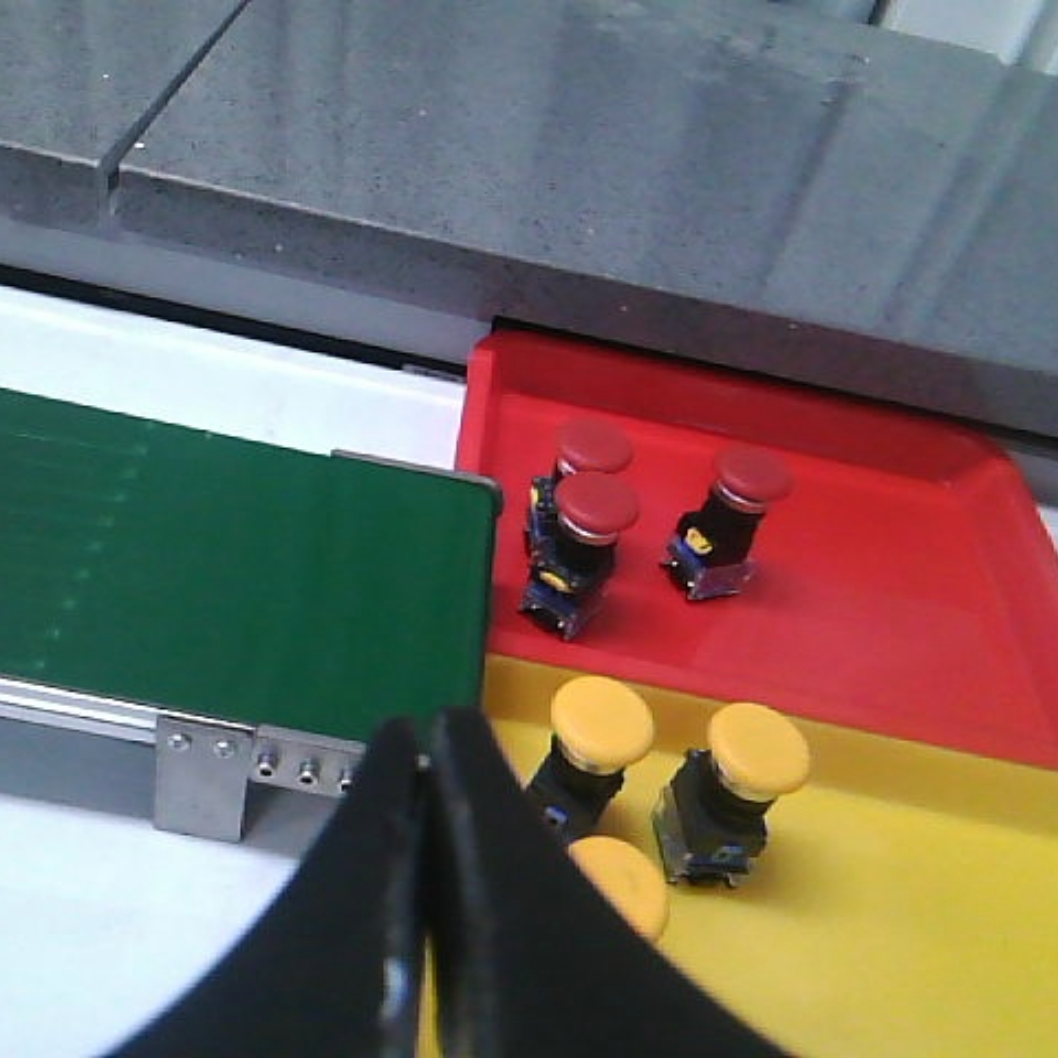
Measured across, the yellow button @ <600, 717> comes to 4 cm.
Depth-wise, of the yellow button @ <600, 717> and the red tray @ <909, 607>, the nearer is the yellow button.
